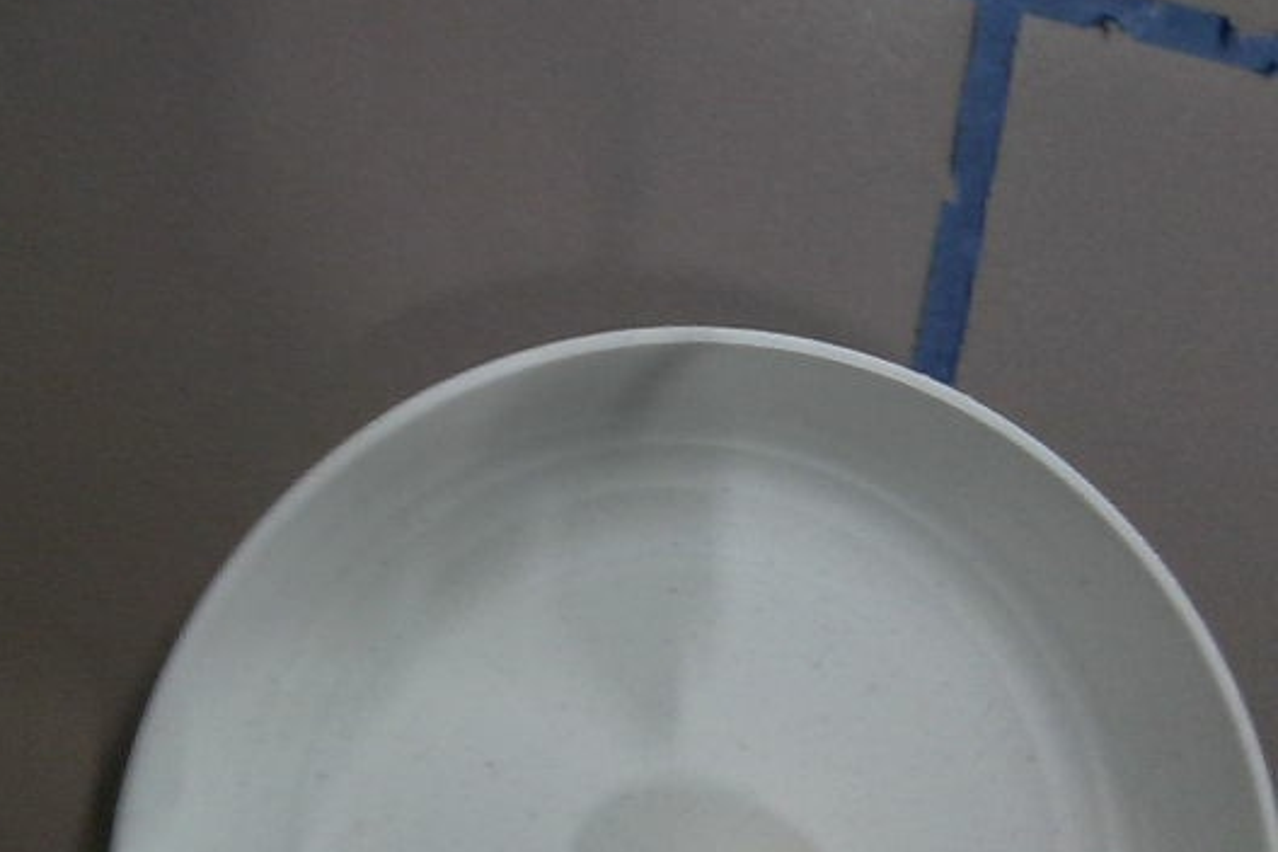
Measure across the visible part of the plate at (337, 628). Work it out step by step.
Real size ≈ 19.2 cm
Edge pixels: (170, 657), (1221, 657)
Size in the image = 1221 - 170 = 1051 px
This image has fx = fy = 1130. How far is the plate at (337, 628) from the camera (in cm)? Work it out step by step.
Depth = focal length × real size / size in the image = 1130 × 19.2 / 1051 = 20.6 cm
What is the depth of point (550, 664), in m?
0.22
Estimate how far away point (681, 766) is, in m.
0.22
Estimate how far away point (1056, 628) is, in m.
0.22
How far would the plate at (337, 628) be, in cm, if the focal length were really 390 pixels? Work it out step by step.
Depth = focal length × real size / size in the image = 390 × 19.2 / 1051 = 7.1 cm
